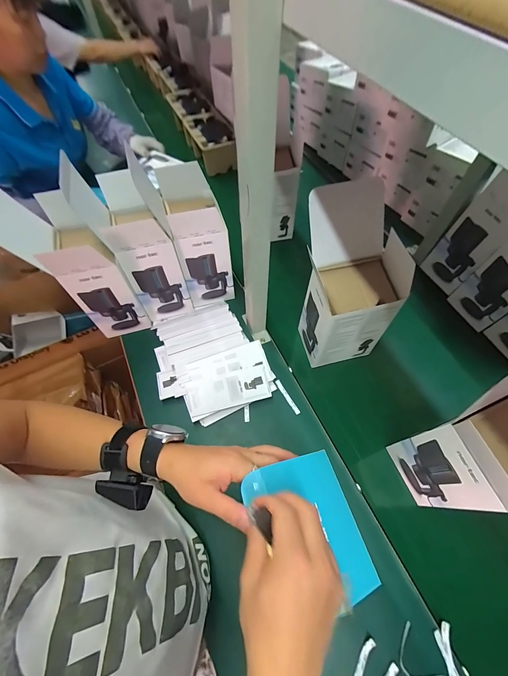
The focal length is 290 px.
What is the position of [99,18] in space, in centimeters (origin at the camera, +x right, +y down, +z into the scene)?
(-89.1, -183.8, 167.1)

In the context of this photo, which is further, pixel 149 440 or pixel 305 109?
pixel 305 109

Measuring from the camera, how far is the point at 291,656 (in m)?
0.20

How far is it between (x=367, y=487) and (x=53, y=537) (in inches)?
27.82

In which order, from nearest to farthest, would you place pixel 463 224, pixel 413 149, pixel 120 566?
pixel 120 566 < pixel 463 224 < pixel 413 149

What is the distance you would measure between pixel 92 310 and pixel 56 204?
0.713 feet

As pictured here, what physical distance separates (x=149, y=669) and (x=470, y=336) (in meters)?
0.93

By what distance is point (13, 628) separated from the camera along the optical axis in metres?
0.20

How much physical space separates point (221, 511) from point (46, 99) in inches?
42.04

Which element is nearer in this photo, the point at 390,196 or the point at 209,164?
the point at 390,196

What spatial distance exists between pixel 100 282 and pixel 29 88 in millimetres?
577

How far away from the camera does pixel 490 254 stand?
25.58 inches

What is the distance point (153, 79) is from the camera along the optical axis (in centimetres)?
122.5

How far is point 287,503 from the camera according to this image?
275 mm

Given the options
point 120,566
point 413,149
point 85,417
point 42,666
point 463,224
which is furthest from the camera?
point 413,149

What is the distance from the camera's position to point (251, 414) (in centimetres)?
65.5

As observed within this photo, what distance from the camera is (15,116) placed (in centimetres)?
75.7

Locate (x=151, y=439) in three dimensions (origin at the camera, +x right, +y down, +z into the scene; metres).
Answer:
(-0.122, 0.121, 0.346)

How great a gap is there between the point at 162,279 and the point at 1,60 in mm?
628

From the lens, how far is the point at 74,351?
978 mm

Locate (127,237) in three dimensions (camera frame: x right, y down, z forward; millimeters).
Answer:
(-232, -185, 534)

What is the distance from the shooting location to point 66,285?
1.850ft
